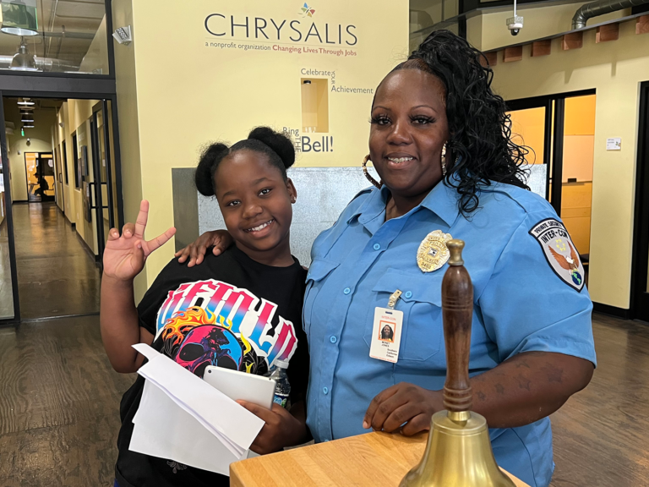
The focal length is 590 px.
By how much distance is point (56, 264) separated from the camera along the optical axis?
8732 mm

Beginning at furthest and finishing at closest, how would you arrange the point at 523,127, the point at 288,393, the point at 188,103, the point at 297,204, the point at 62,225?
1. the point at 62,225
2. the point at 523,127
3. the point at 188,103
4. the point at 297,204
5. the point at 288,393

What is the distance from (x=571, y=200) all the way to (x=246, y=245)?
6858 mm

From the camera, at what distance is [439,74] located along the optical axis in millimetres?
1114

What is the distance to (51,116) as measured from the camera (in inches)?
810

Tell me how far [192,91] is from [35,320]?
9.35ft

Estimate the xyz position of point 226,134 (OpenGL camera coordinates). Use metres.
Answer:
(-0.76, 0.85, -4.57)

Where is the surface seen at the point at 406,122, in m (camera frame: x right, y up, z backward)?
(0.16, 0.23, -1.12)

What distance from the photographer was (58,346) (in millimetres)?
4840

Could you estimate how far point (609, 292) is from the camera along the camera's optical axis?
5.57m

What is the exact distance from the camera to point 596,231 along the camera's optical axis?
567cm

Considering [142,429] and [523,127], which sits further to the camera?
[523,127]

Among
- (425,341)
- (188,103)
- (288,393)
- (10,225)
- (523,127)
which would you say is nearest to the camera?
(425,341)

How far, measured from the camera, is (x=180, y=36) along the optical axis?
4352 millimetres

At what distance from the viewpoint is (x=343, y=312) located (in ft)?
3.66

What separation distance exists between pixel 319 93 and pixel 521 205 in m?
4.06

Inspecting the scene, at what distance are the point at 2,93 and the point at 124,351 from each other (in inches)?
190

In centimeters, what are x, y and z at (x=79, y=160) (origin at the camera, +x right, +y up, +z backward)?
(-436, 148, -1052)

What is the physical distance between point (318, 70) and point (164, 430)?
399 centimetres

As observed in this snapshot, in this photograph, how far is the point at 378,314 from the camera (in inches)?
41.3

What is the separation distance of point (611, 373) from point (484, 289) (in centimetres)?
363

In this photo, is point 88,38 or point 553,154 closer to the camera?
point 553,154

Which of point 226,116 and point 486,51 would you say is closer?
point 226,116
